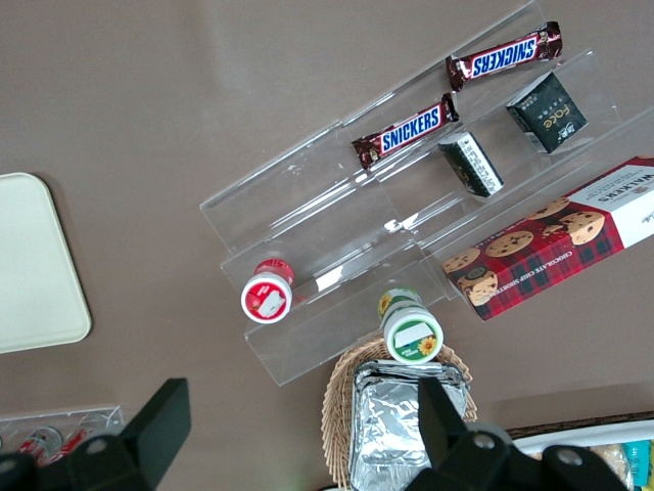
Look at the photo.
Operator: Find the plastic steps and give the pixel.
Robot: (337, 195)
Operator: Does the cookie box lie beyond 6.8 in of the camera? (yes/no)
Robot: Yes
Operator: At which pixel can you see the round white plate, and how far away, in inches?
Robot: No round white plate in view
